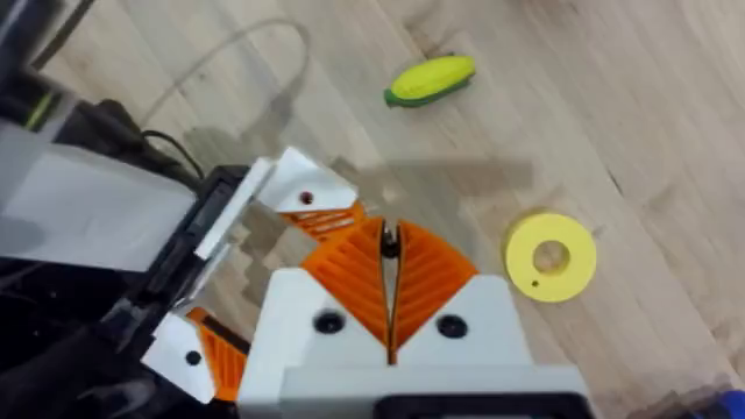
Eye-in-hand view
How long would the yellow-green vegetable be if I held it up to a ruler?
~9.1 cm

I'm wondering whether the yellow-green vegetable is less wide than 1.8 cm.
nope

